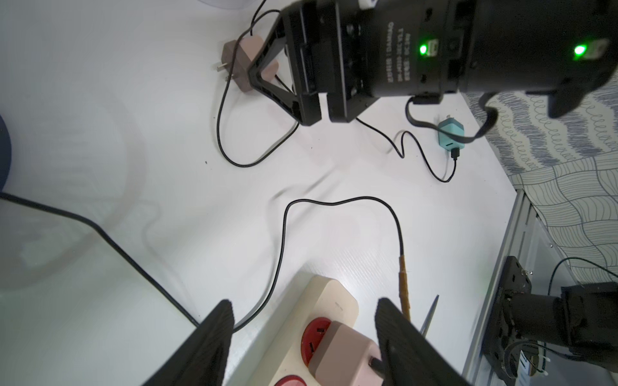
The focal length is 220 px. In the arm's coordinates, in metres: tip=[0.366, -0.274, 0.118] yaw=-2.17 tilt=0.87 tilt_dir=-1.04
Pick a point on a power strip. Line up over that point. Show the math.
Power strip: at (327, 300)
Going straight down, the gripper lands at: (250, 285)
Offset right in the image ≈ 0.061 m
Offset up in the image ≈ -0.012 m
Image right, in the arm's axes = (cos(yaw), sin(yaw)) = (cos(-2.17), sin(-2.17)) = (-0.564, -0.826)
Image up, in the arm's axes = (-sin(yaw), cos(yaw)) = (0.826, -0.564)
Move = offset right · image right + offset up · image up = 0.061 · (-0.564, -0.826) + (-0.012) · (0.826, -0.564) = (-0.044, -0.044) m
Goal = tip + move = (0.366, -0.274) + (-0.044, -0.044) = (0.322, -0.318) m
Length of the move = √((-0.044)² + (-0.044)²) = 0.062 m
Lined up before moving (within 0.02 m)? 0.062 ≥ 0.02, so no
